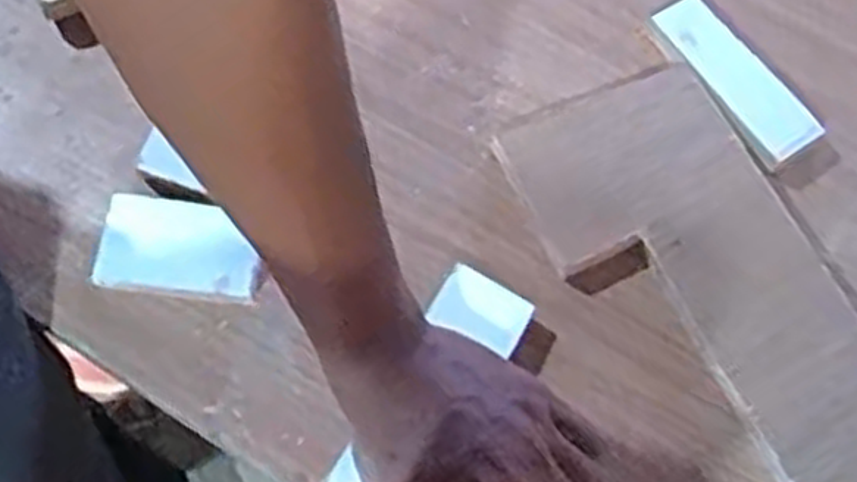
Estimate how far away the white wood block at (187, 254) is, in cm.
53.8
